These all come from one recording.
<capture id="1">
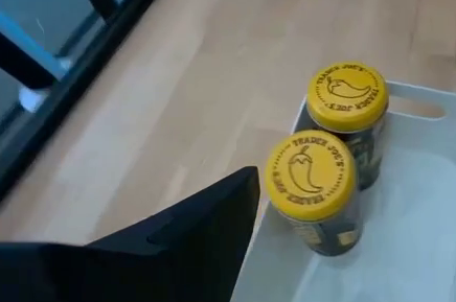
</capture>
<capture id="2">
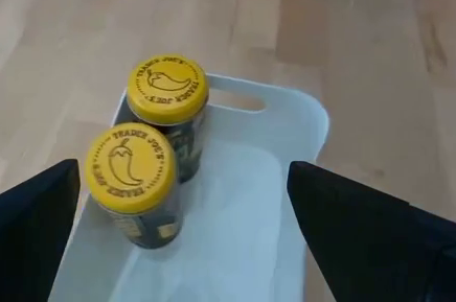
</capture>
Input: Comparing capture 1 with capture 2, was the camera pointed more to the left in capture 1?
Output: yes
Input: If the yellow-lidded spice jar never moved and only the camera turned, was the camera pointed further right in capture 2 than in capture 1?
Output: yes
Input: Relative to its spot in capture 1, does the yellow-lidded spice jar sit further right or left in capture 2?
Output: left
